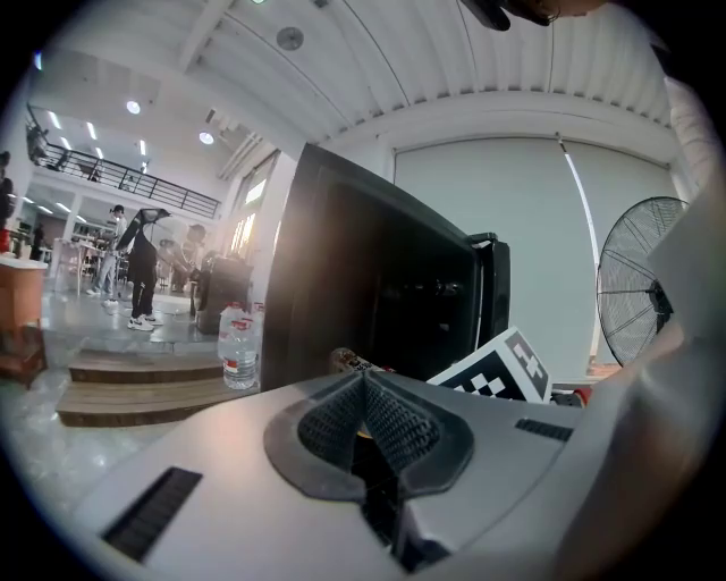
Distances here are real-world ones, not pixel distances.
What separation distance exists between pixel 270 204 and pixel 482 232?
10.501ft

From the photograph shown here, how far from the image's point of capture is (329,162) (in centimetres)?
16.0

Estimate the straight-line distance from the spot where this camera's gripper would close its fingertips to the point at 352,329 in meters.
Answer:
0.436

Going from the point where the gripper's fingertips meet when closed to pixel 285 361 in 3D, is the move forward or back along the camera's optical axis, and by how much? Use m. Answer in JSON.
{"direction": "forward", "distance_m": 0.026}

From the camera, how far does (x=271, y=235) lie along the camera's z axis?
8.157 feet

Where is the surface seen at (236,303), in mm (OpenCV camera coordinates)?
(-1231, 147, 1488)

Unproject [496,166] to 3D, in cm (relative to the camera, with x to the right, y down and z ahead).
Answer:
(132.8, -120.7, 122.3)

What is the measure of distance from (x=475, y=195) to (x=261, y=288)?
2942 mm

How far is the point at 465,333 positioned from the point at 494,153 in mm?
2081

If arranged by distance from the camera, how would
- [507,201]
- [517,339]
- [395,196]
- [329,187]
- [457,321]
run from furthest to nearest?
[507,201] → [457,321] → [395,196] → [329,187] → [517,339]

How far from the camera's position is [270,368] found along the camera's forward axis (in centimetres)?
12.9

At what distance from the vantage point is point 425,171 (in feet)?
5.229

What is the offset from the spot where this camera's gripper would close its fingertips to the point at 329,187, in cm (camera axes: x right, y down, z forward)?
(-4.1, -15.8, 5.2)

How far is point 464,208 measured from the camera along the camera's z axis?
4.476 ft

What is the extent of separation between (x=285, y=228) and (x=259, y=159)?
280.88 inches

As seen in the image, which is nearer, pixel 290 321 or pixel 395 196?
pixel 290 321

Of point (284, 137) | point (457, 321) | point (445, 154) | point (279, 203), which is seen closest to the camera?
point (457, 321)

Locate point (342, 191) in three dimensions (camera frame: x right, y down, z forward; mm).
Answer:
(-21, -108, 176)

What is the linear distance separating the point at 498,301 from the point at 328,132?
2887 millimetres

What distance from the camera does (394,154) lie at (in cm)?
180.9

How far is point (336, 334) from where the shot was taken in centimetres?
50.9

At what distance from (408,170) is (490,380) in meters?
2.181

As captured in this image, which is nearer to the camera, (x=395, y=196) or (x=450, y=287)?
(x=395, y=196)

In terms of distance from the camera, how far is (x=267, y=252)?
8.134 feet

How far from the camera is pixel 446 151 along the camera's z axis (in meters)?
1.501

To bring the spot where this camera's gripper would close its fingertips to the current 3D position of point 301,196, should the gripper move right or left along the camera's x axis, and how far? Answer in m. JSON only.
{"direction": "left", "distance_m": 0.064}
